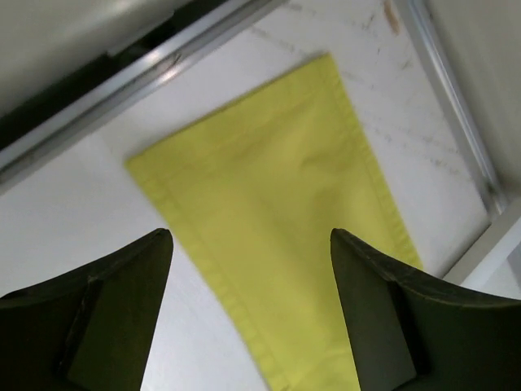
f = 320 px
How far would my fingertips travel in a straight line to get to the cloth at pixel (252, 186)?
11.1 cm
